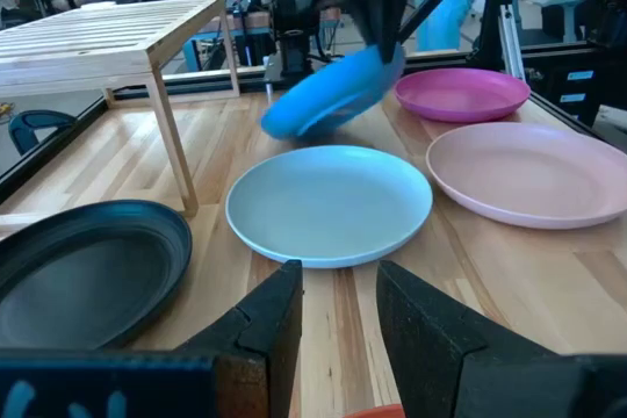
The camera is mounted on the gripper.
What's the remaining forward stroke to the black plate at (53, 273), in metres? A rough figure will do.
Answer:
0.20 m
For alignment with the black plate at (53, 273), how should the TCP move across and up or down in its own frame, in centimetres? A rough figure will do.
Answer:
left: 24 cm / down: 11 cm
